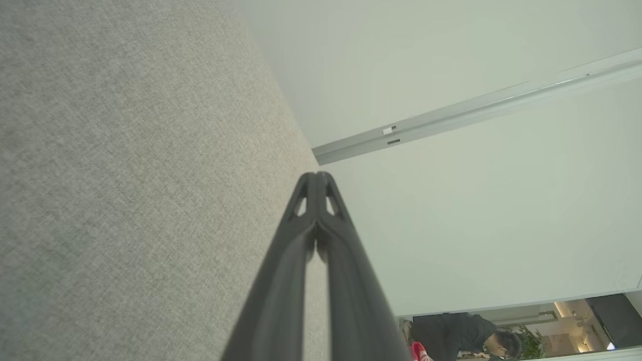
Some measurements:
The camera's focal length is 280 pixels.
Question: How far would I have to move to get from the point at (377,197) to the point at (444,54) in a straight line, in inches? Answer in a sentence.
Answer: The segment joining the point at (377,197) and the point at (444,54) has a length of 18.3 inches.

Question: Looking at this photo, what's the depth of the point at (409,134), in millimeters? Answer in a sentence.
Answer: The point at (409,134) appears at a camera distance of 766 millimeters.

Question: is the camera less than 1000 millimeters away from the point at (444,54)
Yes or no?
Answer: Yes

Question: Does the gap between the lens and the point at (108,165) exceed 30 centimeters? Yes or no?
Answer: No

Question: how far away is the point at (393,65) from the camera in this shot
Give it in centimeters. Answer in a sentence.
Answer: From where the picture was taken, the point at (393,65) is about 65.4 centimeters away.

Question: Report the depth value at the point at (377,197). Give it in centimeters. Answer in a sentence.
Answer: The camera sees the point at (377,197) at a depth of 92.0 centimeters.

